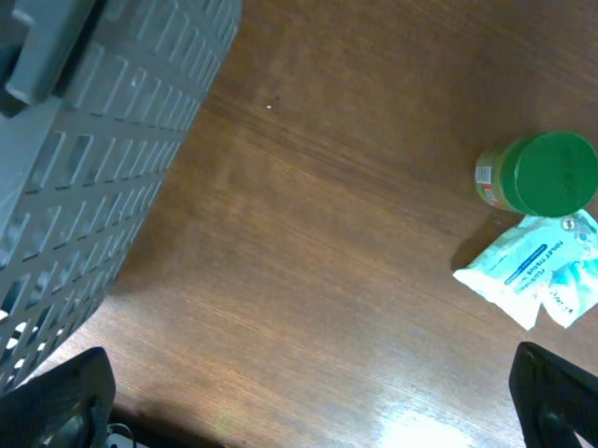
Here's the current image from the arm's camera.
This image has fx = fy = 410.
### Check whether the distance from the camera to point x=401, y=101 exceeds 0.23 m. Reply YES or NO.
YES

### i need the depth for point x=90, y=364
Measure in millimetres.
Roughly 88 mm from the viewpoint.

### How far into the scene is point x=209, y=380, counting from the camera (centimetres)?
The depth is 41.9 cm.

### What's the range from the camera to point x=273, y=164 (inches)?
The camera is 15.3 in from point x=273, y=164.

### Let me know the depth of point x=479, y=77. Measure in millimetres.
It's about 370 mm away.

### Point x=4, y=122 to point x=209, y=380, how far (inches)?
Looks like 13.3 in.

